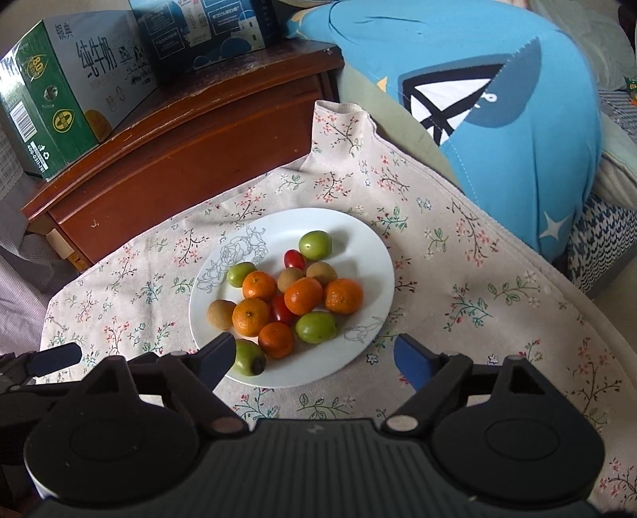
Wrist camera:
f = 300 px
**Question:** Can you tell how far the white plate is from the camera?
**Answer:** 296 mm.

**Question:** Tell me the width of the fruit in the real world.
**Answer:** 33 mm.

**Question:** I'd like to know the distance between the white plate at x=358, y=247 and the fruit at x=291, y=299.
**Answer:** 94 mm.

